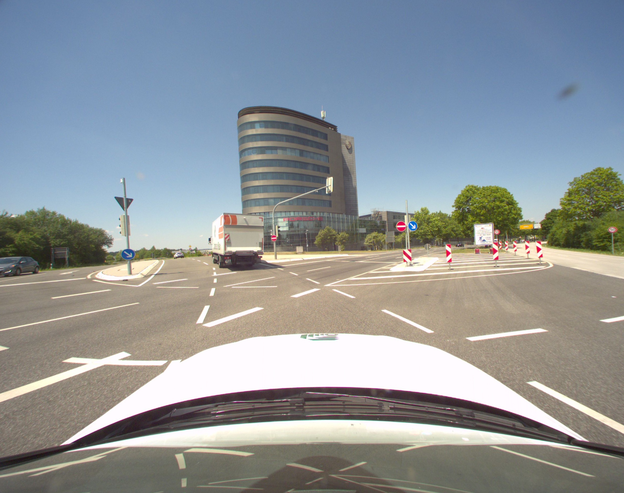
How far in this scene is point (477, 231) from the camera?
29866 mm

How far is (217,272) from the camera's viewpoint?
1433 centimetres

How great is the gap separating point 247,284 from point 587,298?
1050cm

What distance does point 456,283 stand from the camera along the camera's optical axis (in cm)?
872

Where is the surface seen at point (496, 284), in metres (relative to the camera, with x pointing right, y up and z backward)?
(6.33, -1.36, -8.21)

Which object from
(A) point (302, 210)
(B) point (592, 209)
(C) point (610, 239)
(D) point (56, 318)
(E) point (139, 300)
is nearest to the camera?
(D) point (56, 318)

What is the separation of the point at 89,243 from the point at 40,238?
73.3ft

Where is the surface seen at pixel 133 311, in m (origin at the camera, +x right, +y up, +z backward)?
(-4.64, -1.67, -5.93)

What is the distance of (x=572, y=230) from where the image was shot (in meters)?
42.0

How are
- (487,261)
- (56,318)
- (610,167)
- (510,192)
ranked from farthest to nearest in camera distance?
1. (510,192)
2. (610,167)
3. (487,261)
4. (56,318)

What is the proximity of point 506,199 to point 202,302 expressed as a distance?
179 feet

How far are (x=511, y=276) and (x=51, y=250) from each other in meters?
68.7

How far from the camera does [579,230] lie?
4094 cm

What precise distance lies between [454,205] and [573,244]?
20146 millimetres

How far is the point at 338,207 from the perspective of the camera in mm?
76431

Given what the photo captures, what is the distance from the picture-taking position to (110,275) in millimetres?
12767

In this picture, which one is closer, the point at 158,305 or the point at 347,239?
the point at 158,305

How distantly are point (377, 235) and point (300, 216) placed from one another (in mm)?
25320

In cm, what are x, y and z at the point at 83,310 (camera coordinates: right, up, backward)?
(-609, -168, -610)

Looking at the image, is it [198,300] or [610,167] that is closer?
[198,300]

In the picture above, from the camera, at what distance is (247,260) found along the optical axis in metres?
15.3

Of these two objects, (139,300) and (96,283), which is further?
(96,283)

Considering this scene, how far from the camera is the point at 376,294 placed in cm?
723
